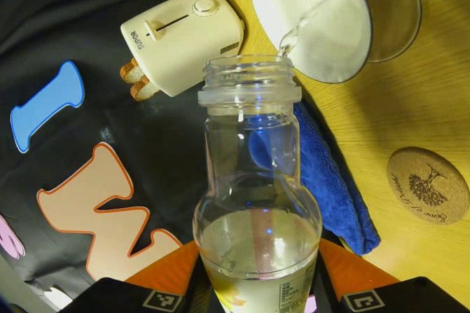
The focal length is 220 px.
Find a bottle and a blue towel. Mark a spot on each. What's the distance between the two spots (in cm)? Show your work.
Bottle: at (258, 220), depth ≈ 8.7 cm
Blue towel: at (361, 234), depth ≈ 31.5 cm
Difference in the image plane ≈ 20.5 cm
Depth difference = 31.5 − 8.7 = 22.8 cm
Straight-line distance = √(difference in the image plane² + depth difference²) = √(20.5² + 22.8²) = 30.7 cm
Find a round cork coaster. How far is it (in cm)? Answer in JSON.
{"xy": [426, 182], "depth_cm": 16.3}
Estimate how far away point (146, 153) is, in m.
0.45
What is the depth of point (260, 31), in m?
0.28
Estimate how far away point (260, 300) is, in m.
0.09
